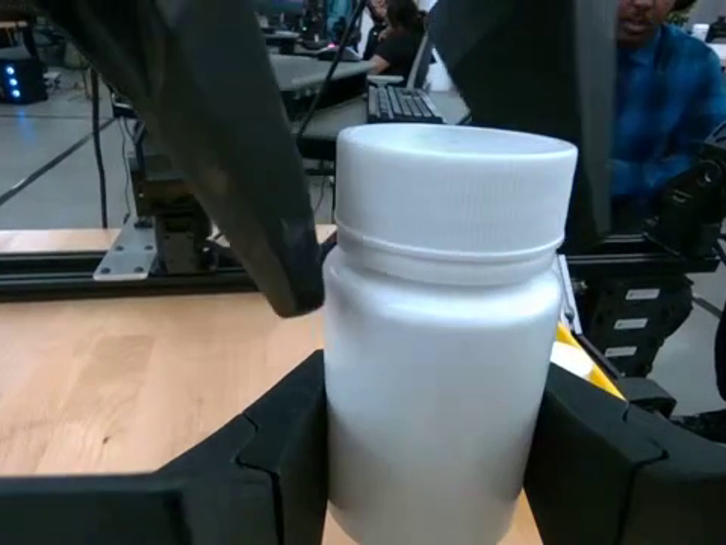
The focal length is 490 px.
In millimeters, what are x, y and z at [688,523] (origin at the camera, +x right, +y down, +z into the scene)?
(34, 26, 50)

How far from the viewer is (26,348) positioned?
404mm

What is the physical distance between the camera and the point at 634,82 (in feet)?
3.61

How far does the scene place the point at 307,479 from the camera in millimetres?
77

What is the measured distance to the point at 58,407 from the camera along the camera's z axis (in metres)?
0.35

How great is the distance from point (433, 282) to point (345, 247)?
0.01 m

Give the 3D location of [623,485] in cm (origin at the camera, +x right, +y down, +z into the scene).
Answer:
(3.3, 2.7, 6.1)

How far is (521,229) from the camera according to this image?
0.06 metres

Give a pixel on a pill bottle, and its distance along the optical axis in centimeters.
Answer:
(442, 333), 6.5 centimeters

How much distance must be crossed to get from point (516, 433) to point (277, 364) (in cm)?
34.9

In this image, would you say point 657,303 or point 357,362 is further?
point 657,303

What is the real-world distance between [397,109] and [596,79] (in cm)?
98.8

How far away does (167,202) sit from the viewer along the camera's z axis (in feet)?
1.55

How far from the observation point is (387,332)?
68 millimetres

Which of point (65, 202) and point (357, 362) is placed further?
point (65, 202)

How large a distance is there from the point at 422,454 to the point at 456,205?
38 mm

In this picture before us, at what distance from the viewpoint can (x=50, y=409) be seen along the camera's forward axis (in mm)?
345

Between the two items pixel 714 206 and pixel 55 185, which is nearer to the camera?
pixel 714 206
